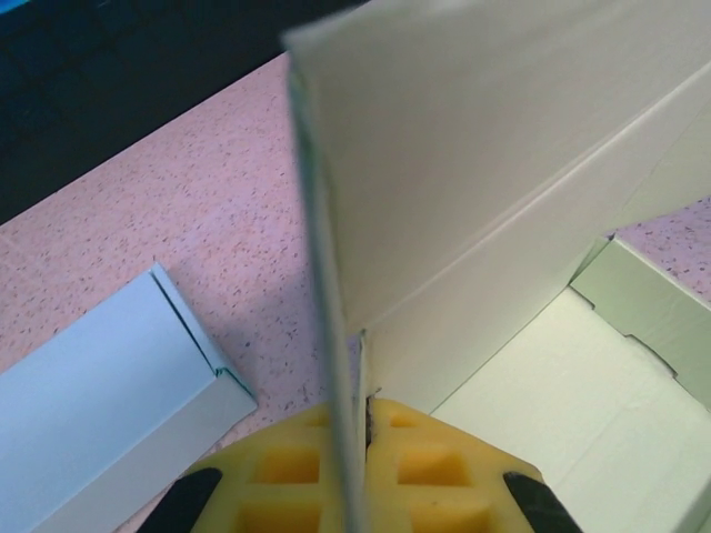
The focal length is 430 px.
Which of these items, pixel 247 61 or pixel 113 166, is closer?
pixel 113 166

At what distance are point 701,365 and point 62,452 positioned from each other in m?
0.300

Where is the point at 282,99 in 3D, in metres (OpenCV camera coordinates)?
(-0.074, -0.170, 0.441)

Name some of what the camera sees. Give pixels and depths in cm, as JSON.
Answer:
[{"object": "blue box", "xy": [100, 422], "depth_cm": 21.4}]

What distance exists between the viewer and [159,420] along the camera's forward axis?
0.208m

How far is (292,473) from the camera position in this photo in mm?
71

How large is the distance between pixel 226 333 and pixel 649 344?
238 mm

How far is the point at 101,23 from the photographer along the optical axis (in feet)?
1.270

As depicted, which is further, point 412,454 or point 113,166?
point 113,166

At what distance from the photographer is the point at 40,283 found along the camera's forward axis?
35.3 cm

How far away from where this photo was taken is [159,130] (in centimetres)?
46.0

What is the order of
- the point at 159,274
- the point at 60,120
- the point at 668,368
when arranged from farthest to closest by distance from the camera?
the point at 60,120
the point at 159,274
the point at 668,368

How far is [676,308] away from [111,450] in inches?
10.51

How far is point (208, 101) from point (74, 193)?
167 millimetres

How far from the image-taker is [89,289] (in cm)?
33.6

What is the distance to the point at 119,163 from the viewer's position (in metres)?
0.438

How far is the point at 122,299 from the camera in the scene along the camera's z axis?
26.2 centimetres

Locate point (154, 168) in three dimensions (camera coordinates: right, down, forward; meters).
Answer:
(-0.195, -0.095, 0.418)
